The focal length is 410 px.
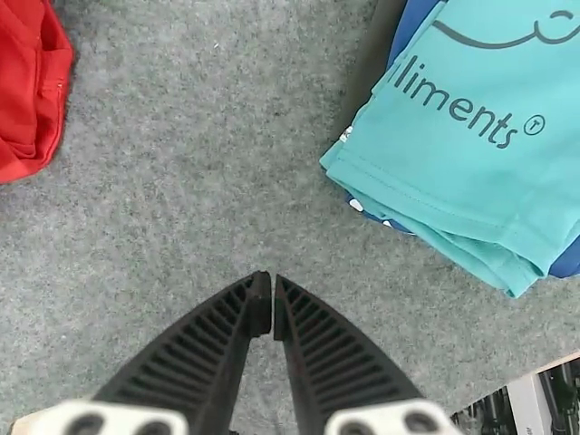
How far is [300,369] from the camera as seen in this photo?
0.092m

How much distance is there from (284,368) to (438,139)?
0.579ft

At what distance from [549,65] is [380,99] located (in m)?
0.090

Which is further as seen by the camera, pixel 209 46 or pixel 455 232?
pixel 209 46

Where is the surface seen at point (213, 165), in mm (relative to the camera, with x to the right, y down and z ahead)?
(-55, -34, 261)

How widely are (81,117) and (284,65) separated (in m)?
0.128

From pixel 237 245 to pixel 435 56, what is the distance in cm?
16.2

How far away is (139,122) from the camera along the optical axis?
0.252m

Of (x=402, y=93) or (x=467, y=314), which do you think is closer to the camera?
(x=402, y=93)

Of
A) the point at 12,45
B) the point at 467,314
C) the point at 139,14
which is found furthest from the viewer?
the point at 467,314

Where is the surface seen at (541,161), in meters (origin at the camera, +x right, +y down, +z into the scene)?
(0.134, -0.031, 0.226)

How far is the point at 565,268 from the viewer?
0.775 feet

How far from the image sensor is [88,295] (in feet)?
0.839

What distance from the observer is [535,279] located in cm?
22.5

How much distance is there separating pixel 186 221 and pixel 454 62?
183mm

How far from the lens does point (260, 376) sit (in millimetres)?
276

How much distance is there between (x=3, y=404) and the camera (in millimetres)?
255

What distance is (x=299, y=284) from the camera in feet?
0.905

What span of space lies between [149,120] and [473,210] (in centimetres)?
19.7

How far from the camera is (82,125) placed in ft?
0.809

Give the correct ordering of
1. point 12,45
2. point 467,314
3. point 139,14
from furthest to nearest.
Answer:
1. point 467,314
2. point 139,14
3. point 12,45

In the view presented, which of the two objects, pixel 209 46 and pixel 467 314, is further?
pixel 467 314

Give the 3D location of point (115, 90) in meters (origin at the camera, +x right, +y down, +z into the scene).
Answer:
(-0.111, -0.077, 0.247)
